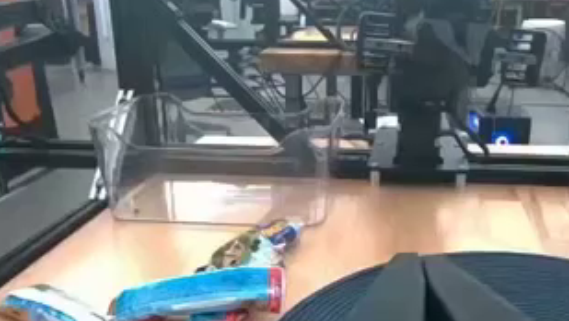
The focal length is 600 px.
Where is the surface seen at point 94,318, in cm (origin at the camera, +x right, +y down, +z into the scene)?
(-12.7, 10.8, 42.2)

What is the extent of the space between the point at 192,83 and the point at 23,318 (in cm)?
42.2

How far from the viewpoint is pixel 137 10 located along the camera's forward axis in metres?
0.79

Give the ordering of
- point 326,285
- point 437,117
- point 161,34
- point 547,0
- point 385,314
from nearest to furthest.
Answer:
point 385,314 < point 326,285 < point 437,117 < point 161,34 < point 547,0

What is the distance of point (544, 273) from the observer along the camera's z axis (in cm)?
49.1

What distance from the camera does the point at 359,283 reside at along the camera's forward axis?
49.7 cm

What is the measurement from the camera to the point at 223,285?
1.452 ft

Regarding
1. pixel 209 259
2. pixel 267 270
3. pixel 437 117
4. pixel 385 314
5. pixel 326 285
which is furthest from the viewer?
pixel 437 117

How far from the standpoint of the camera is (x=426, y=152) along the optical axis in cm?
73.8

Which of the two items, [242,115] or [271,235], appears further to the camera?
[242,115]

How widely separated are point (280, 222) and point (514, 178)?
0.32m

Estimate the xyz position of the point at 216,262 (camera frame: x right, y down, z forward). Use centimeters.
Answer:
(-5.6, 8.8, 51.9)

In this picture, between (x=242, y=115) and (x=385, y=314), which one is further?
(x=242, y=115)

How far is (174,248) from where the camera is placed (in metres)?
0.59

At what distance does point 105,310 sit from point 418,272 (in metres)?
0.44

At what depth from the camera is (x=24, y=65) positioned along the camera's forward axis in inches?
36.03

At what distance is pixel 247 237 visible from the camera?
1.808 feet

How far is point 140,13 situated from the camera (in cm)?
79.0

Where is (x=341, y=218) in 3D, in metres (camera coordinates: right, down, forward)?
(0.064, 0.064, 0.644)

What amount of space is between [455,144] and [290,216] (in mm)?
288

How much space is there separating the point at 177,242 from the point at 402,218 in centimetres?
23.5

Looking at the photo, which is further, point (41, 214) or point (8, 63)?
point (8, 63)

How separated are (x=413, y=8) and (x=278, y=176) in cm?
26.5
